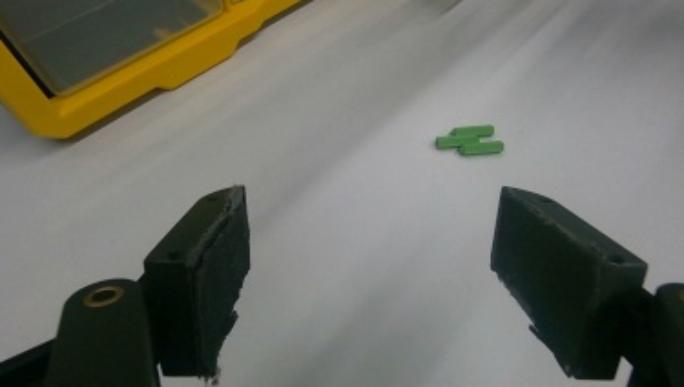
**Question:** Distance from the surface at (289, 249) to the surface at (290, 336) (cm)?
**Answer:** Roughly 4.2 centimeters.

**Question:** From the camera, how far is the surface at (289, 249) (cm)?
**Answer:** Its depth is about 19.7 centimeters.

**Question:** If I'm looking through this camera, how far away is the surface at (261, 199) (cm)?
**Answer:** Its depth is about 21.1 centimeters.

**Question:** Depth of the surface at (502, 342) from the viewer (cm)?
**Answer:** About 17.5 centimeters.

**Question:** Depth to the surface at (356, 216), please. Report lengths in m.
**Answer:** Depth: 0.207 meters.

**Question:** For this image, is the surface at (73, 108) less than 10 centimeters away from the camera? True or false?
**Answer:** false

